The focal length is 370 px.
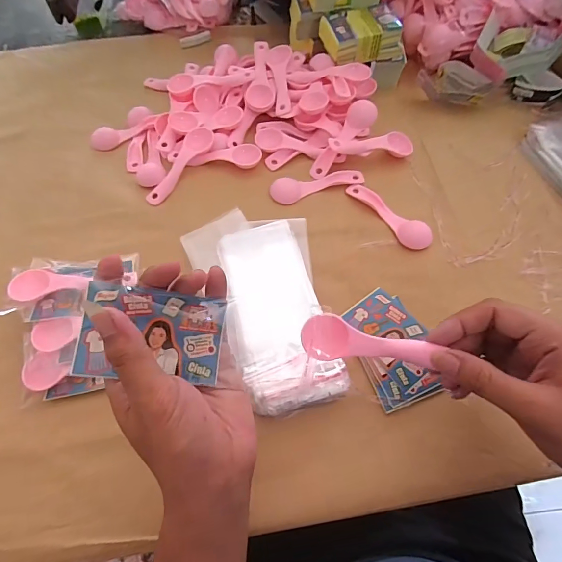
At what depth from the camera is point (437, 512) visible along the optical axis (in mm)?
456

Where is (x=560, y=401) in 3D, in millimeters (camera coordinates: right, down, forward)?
(171, 74, 225)

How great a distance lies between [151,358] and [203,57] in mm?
533

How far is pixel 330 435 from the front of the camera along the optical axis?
0.31 meters

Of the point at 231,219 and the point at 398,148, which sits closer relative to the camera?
the point at 231,219

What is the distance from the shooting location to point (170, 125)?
0.46 metres

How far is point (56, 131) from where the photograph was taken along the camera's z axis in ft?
1.62

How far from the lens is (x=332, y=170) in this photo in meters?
0.45

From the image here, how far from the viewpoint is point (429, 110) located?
1.655ft

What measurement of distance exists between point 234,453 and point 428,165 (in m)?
0.40

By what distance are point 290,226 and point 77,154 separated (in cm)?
30.3

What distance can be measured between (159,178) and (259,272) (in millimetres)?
189

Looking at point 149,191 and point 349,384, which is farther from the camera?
point 149,191

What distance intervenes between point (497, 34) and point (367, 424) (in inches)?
23.03

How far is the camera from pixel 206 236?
38.3 cm

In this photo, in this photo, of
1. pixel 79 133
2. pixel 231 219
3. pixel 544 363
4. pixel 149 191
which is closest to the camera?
pixel 544 363

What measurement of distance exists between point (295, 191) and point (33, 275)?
11.22 inches

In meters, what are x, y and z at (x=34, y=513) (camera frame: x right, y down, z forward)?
(-0.198, 0.186, 0.295)

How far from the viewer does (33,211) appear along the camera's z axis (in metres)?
0.42

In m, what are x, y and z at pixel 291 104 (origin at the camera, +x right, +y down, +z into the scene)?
(0.013, -0.225, 0.468)

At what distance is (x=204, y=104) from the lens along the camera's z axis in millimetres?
477

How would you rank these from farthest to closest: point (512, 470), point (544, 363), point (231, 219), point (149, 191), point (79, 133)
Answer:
1. point (79, 133)
2. point (149, 191)
3. point (231, 219)
4. point (512, 470)
5. point (544, 363)
